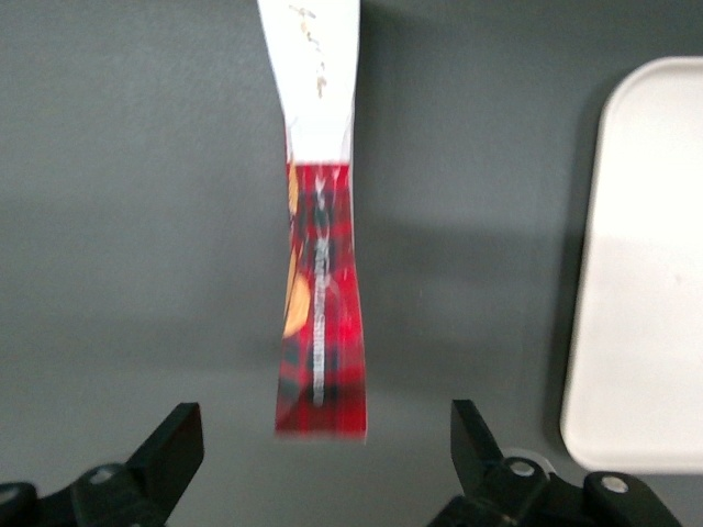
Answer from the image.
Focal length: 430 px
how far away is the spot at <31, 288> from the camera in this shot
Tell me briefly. Measured from the camera, the spot at <31, 288> is 10.7in away.
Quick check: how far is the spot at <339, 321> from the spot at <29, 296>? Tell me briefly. Taking depth into account, the spot at <339, 321> and the spot at <29, 296> are 9.1in apart.
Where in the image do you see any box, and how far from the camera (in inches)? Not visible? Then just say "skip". <317, 295>, 6.4in
